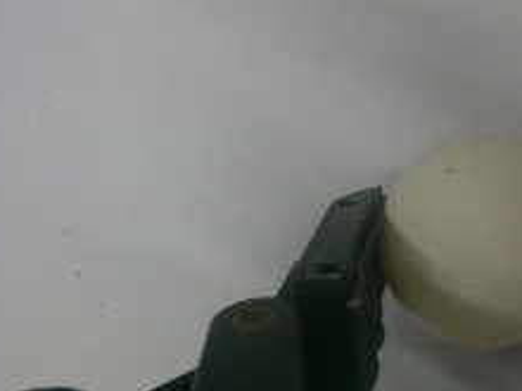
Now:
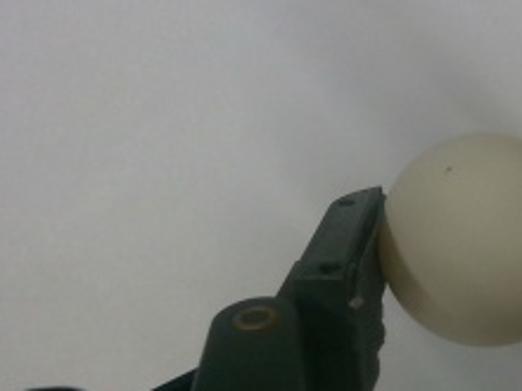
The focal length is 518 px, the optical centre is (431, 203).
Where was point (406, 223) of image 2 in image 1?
moved
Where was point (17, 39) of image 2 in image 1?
out of view
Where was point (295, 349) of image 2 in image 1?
on the gripper
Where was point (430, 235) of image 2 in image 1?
moved
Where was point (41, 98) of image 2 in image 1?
out of view
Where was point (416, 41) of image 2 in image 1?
out of view
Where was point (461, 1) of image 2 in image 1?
out of view
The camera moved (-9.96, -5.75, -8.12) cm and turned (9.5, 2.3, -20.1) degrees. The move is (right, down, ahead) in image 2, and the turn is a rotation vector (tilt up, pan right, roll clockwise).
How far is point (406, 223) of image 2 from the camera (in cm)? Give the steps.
Same point in image 1: it moved, so can't triangulate
Depth ~ 8.9 cm
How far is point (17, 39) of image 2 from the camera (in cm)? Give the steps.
Same point in image 1: out of view, so can't triangulate
Depth ~ 20.6 cm
